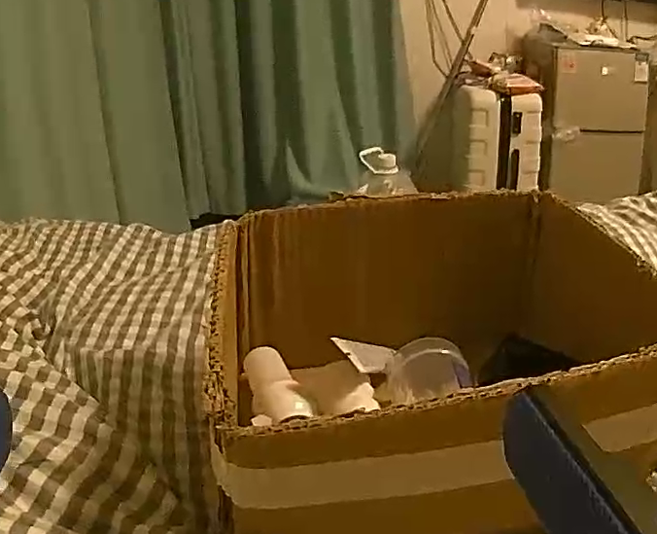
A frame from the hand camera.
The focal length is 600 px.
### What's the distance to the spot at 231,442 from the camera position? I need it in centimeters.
24.4 centimeters.

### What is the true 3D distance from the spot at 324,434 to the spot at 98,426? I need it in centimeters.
17.9 centimeters.

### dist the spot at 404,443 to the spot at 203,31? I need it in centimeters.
226.6 centimeters.

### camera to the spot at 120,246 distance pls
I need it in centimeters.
67.2 centimeters.

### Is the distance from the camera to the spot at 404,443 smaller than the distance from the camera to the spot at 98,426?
Yep.

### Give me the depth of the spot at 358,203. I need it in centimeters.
45.7 centimeters.

